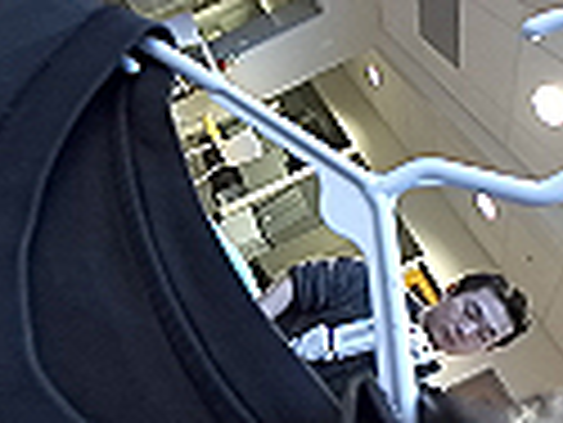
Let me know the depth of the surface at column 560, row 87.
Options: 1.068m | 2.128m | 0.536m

2.128m

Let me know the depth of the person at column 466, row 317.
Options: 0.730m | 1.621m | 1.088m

1.088m

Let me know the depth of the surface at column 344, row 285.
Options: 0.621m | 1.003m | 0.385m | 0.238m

1.003m

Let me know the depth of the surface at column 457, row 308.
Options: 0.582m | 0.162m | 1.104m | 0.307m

1.104m

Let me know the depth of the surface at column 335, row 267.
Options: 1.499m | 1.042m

1.042m

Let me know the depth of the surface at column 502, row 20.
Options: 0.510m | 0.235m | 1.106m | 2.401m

2.401m

